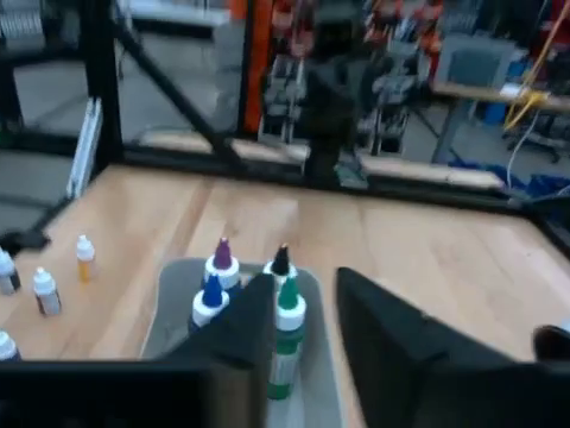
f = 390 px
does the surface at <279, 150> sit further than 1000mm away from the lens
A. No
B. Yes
A. No
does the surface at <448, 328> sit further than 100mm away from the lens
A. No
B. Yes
A. No
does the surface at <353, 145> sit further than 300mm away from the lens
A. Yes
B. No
A. Yes
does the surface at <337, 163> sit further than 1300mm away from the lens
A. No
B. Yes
A. No
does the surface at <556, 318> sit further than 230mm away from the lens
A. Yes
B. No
A. Yes
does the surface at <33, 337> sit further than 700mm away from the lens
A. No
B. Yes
A. No
